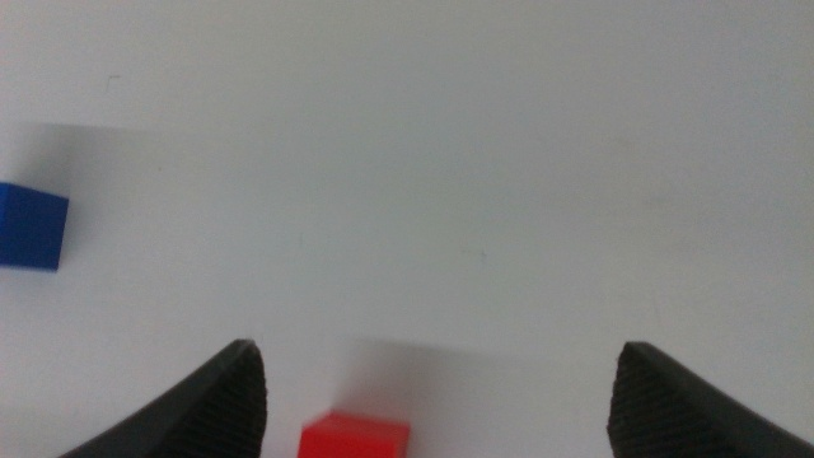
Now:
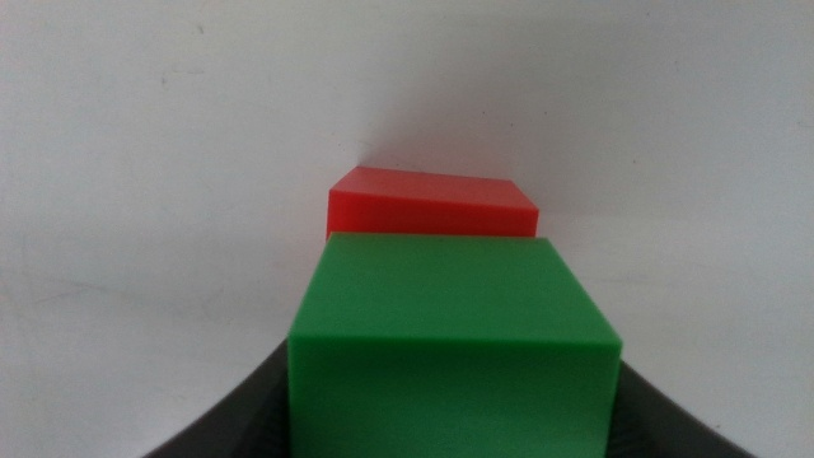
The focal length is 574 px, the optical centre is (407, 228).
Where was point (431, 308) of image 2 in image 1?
out of view
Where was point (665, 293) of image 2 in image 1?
out of view
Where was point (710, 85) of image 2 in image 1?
[508, 376]
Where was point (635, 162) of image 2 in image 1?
[472, 412]
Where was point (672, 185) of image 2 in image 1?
[492, 427]
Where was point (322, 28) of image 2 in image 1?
[321, 333]
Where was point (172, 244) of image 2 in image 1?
hidden
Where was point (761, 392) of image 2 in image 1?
out of view
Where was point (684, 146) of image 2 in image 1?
[497, 406]
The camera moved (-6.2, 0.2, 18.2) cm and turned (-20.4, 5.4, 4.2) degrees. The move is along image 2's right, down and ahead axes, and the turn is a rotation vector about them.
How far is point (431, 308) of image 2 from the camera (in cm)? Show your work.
Same point in image 1: out of view, so can't triangulate
Estimated depth ≈ 10.7 cm
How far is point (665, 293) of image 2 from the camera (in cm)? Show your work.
Same point in image 1: out of view, so can't triangulate
Estimated depth ≈ 18.7 cm
